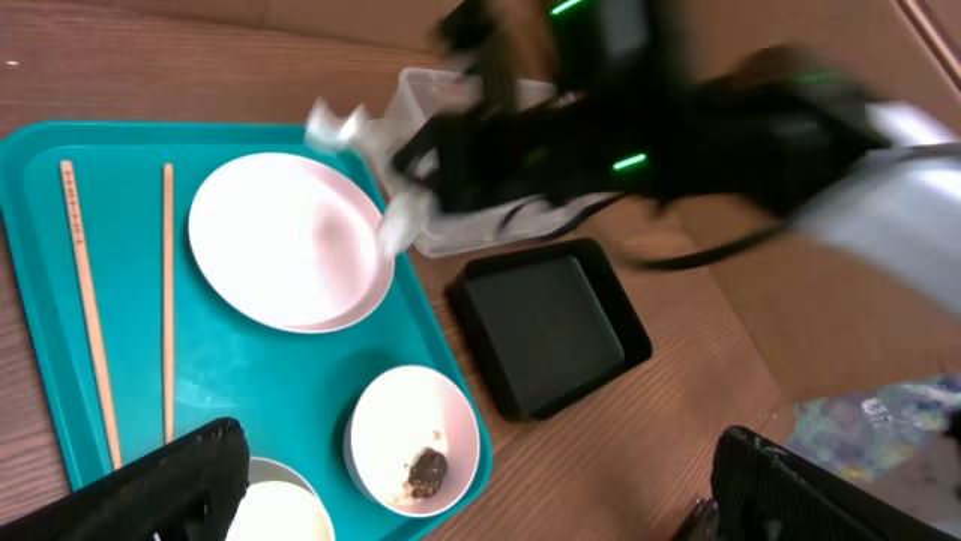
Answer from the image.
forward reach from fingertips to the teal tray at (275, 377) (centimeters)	25
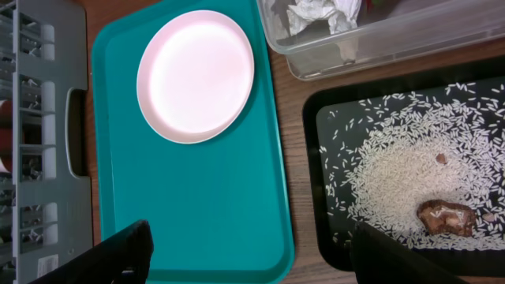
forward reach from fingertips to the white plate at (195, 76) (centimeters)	30
